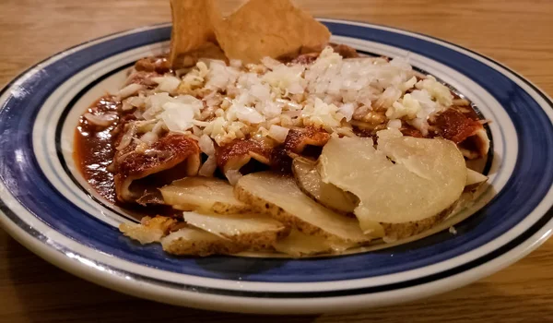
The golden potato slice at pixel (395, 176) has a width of 5 centimeters.
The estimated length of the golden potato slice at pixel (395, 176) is 7 centimeters.
